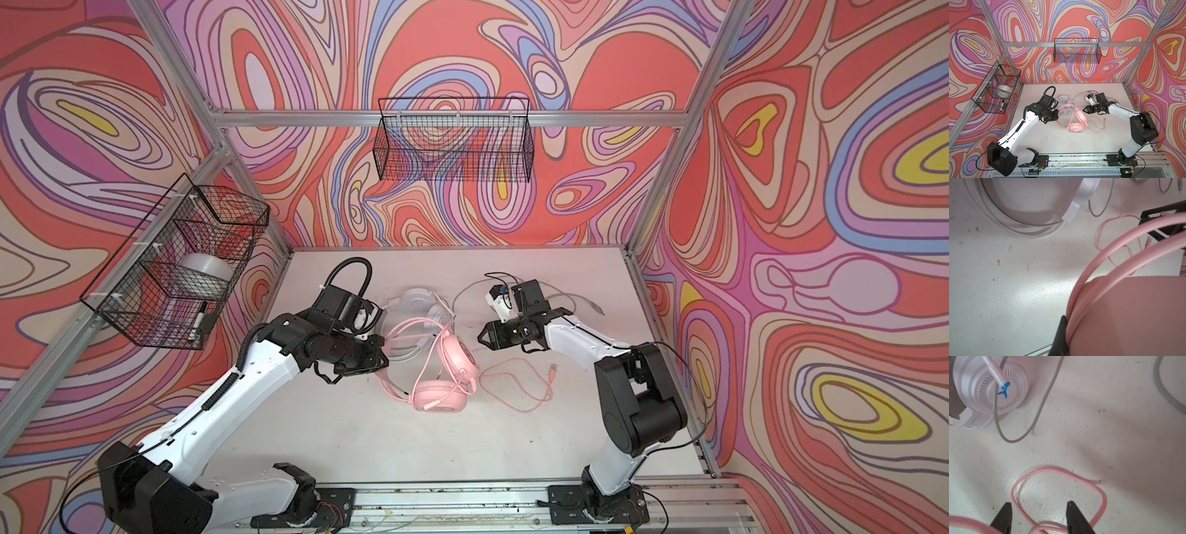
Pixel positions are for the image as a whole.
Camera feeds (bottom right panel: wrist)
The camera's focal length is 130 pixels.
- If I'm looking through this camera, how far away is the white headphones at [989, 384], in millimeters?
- Looking through the camera, the white headphones at [989, 384] is about 129 millimeters away.
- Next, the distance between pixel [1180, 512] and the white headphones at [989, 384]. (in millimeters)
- Pixel [1180, 512] and the white headphones at [989, 384] are 222 millimeters apart.
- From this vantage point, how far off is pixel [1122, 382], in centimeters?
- The distance between the lens and pixel [1122, 382] is 16.5 centimeters.
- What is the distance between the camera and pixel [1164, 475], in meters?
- Pixel [1164, 475] sits 0.152 meters from the camera.
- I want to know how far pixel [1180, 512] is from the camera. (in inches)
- From where the picture was taken, pixel [1180, 512] is about 5.8 inches away.
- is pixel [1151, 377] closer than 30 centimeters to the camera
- yep
